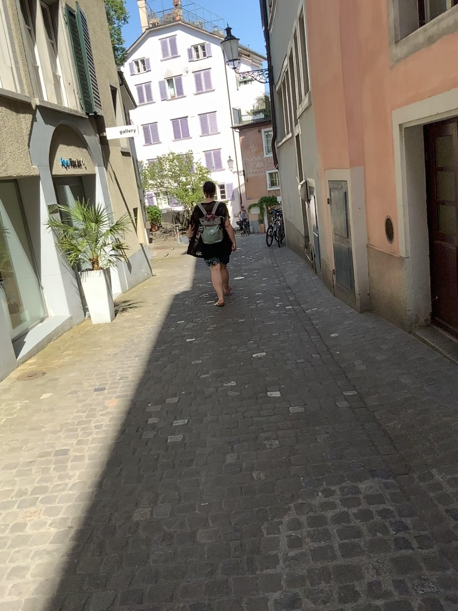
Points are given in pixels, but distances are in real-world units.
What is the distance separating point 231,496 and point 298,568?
1.84 ft

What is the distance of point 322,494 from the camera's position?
2.33m

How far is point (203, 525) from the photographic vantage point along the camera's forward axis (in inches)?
87.0

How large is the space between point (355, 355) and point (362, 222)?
1.48 m

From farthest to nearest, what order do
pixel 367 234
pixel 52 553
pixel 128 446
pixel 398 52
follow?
pixel 367 234, pixel 398 52, pixel 128 446, pixel 52 553

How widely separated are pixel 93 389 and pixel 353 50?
3756mm

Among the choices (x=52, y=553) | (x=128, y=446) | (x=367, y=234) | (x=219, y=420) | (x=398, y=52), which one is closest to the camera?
(x=52, y=553)

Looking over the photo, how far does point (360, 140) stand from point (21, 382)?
374 centimetres

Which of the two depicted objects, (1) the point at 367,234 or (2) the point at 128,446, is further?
(1) the point at 367,234

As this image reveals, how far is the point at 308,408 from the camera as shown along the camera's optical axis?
3.27m

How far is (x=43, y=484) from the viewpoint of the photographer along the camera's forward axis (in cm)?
269

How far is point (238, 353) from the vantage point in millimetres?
4535

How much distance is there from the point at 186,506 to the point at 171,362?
2179 millimetres

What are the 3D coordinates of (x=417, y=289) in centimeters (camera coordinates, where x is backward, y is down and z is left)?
(-417, -12, -154)

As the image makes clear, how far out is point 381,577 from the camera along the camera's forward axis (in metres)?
1.81

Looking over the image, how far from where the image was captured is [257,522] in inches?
86.1

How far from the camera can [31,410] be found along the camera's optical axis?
12.4 feet

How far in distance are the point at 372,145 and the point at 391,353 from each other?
5.89 feet

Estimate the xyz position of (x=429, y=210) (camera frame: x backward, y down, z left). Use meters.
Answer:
(-3.98, -0.73, -1.56)

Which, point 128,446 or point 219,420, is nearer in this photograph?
point 128,446

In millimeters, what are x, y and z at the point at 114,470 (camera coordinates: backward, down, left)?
(-2752, 899, 624)

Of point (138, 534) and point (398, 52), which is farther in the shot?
point (398, 52)

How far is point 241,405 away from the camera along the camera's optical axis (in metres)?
3.42
